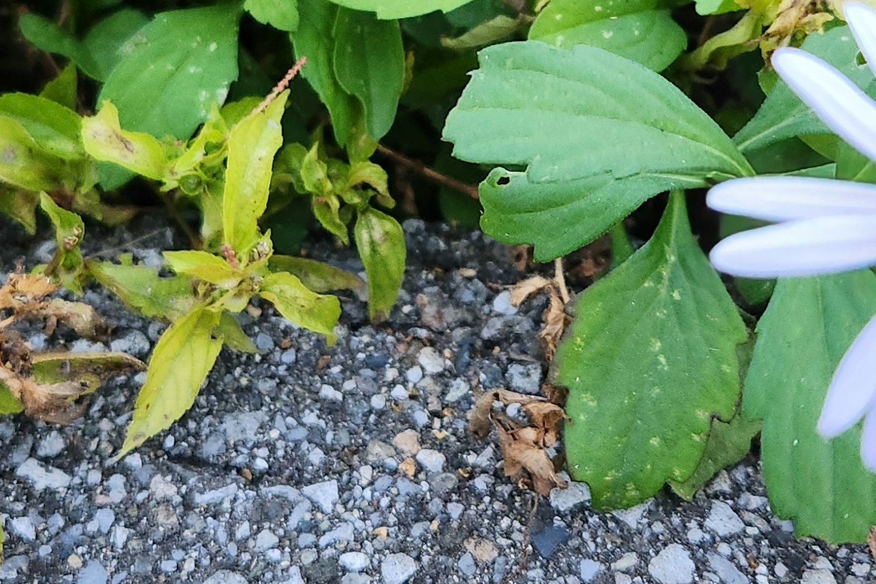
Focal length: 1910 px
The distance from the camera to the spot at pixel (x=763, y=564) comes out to 16.5 centimeters.
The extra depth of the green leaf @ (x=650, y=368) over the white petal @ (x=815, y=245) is 3.6 centimeters.
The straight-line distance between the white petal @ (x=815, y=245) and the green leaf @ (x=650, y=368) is 3.9 centimeters.
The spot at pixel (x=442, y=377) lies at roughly 18.1 centimeters from the camera.
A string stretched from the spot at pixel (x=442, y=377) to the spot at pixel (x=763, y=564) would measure 3.5 centimeters.
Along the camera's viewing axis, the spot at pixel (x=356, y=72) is 18.9 centimeters out.
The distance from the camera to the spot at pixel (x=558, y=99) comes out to 16.0 centimeters.
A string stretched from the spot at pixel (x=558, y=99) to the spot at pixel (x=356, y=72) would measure 3.4 centimeters.
